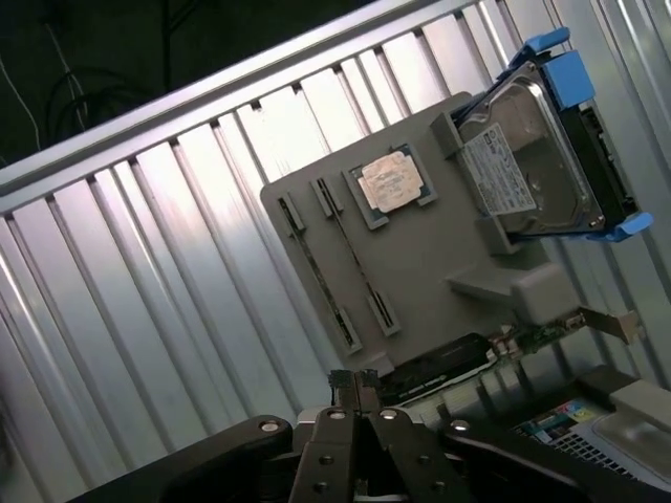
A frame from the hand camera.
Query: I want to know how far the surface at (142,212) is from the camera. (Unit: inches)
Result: 14 in
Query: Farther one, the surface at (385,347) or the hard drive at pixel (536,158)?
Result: the surface at (385,347)
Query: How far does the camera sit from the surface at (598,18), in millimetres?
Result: 372 mm
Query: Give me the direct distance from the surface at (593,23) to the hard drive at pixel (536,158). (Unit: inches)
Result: 9 in
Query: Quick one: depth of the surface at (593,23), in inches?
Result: 15 in
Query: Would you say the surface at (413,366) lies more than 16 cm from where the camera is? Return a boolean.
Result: true
